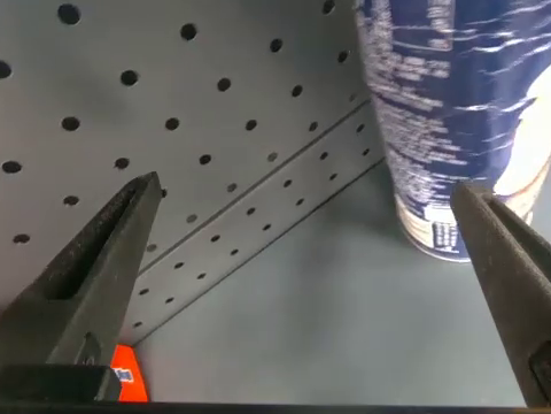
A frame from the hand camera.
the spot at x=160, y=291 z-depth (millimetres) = 213
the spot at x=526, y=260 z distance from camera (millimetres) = 88
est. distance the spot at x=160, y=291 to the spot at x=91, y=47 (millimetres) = 138
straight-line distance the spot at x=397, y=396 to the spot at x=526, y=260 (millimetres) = 119
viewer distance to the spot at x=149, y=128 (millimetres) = 141
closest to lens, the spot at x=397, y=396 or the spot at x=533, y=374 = spot at x=533, y=374
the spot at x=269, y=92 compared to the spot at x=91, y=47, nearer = spot at x=91, y=47
